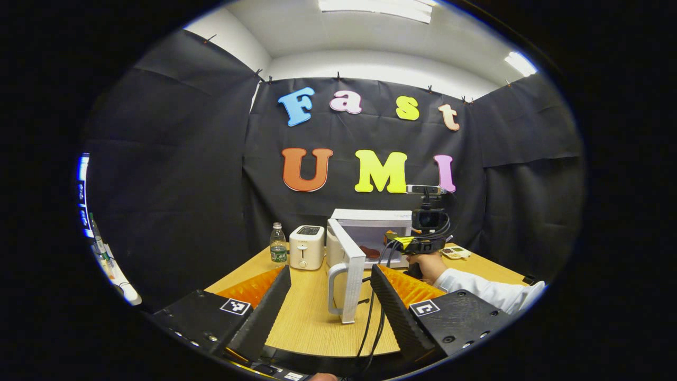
Operator: Need depth of point (x=448, y=96) from the camera.
Robot: About 97.5 cm
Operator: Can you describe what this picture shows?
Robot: A fisheye view from a gripper shows a wooden table with kitchen appliances and a bottle, a person's hand holding a device, and colourful letters on a black curtain behind.
Operator: Say the depth of the white toaster at (x=307, y=246).
Robot: About 56.6 cm
Operator: What's the as-the-crow-flies distance from the microwave at (x=370, y=217) to the white toaster at (x=307, y=246)?
Robot: About 26.1 cm
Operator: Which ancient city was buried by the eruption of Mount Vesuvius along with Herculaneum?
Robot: Pompeii
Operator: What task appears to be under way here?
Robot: Opening or closing a microwave door
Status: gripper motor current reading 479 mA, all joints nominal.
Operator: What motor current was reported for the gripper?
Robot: The reported gripper motor current was 479 mA.
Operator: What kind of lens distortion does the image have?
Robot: Strong fisheye distortion
